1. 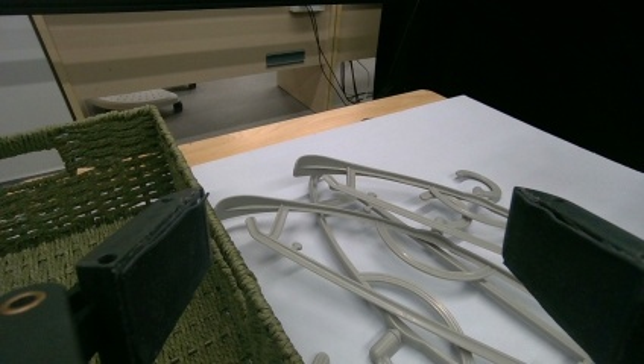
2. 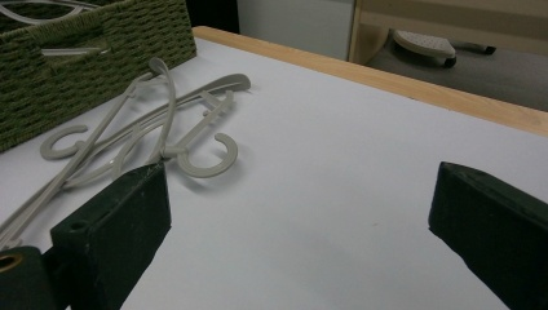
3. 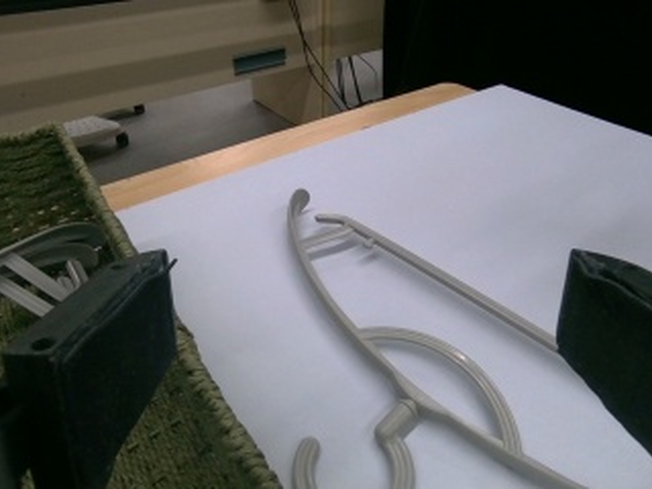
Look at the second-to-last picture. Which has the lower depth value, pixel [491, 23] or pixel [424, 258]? Of pixel [491, 23] and pixel [424, 258], nearest the camera position is pixel [424, 258].
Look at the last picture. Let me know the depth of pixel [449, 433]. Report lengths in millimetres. The distance from the camera to pixel [449, 433] comes out to 256 mm.
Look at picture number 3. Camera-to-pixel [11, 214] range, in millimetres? The z-distance from the camera to pixel [11, 214] is 315 mm.
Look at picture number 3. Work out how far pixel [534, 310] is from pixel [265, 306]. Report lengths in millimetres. The estimated distance from pixel [265, 306] to pixel [534, 310] is 201 mm.
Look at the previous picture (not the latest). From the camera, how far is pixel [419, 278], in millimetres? The camera sees pixel [419, 278] at a depth of 217 mm.
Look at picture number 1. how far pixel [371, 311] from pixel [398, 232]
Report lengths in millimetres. The Euclidean distance from pixel [371, 311] to pixel [398, 232] measures 108 mm.
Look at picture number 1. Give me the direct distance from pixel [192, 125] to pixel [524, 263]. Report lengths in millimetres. The distance separating pixel [192, 125] and pixel [524, 263] is roughly 1830 mm.
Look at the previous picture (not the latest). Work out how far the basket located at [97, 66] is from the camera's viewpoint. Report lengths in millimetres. The camera is separated from the basket located at [97, 66] by 398 mm.
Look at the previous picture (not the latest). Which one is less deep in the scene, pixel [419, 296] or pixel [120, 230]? Between pixel [419, 296] and pixel [120, 230], the lens is nearest to pixel [120, 230].
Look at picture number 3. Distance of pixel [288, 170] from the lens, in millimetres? Seen from the camera, pixel [288, 170] lies at a depth of 492 mm.
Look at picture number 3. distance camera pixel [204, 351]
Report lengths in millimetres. Pixel [204, 351] is at a depth of 300 mm.
